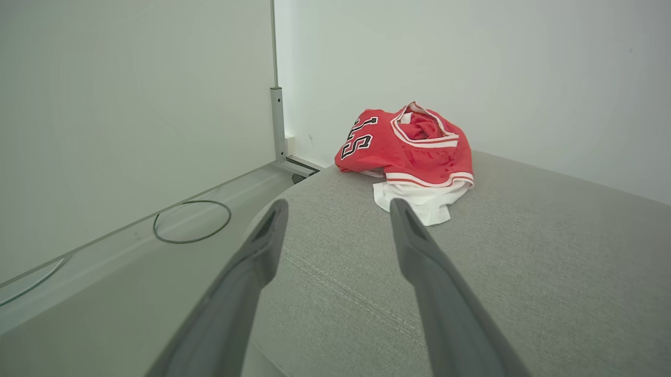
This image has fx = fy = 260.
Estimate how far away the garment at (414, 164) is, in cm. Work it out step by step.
True size ≈ 20.3 cm
Endpoints: (354, 123), (461, 196)
Size in the image = √((461 − 354)² + (196 − 123)²) = 130 px
Depth = focal length × true size ÷ size in the image = 260 × 20.3 ÷ 130 = 40.6 cm
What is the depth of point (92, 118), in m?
0.57
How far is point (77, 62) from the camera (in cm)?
51.4
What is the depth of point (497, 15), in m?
0.59
